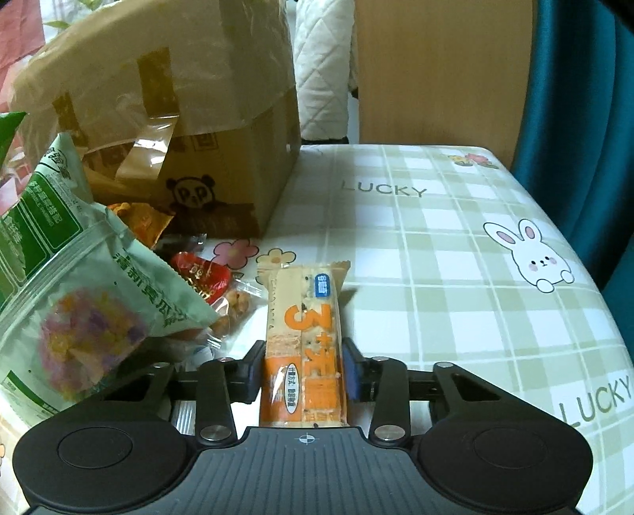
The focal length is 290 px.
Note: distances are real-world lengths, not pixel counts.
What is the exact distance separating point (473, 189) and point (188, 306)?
0.988 feet

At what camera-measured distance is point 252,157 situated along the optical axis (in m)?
0.20

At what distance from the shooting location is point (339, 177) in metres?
0.31

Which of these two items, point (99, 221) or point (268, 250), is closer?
point (99, 221)

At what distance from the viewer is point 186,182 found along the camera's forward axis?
0.21 m

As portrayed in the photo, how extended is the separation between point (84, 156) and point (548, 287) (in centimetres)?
40.9

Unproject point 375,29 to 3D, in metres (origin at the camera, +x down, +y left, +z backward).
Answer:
(-0.441, -0.126, -0.379)

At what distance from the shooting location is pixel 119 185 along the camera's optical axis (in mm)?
220

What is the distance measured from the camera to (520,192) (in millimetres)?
277

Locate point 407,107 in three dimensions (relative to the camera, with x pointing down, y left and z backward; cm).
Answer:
(-31.2, -19.1, -46.0)

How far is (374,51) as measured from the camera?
1.359 ft

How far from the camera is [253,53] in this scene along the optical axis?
17.9 centimetres

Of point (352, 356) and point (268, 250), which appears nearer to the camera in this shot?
point (352, 356)

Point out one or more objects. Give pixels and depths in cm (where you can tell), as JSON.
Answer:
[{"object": "red candy", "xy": [200, 273], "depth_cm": 20.1}, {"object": "checked tablecloth", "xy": [436, 246], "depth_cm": 21.7}, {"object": "pale green snack bag", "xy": [75, 285], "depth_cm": 10.1}, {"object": "clear nut packet", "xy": [234, 309]}]

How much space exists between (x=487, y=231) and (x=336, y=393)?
21.0 cm

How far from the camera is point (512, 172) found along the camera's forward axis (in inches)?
16.25

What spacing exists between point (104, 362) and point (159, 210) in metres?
0.16

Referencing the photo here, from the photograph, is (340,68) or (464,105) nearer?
(464,105)
